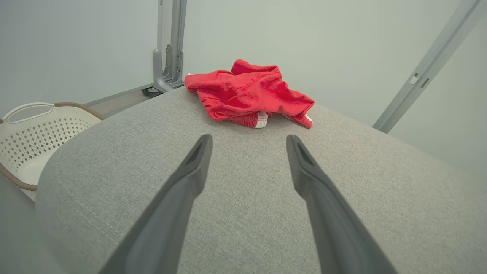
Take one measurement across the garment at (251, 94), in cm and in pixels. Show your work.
Actual span ≈ 23.4 cm
Edge pixels: (184, 82), (312, 105)
Apparent span = √((312 − 184)² + (105 − 82)²) = 130 px
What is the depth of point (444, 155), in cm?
68.2
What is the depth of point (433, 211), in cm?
24.9
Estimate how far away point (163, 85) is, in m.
0.845
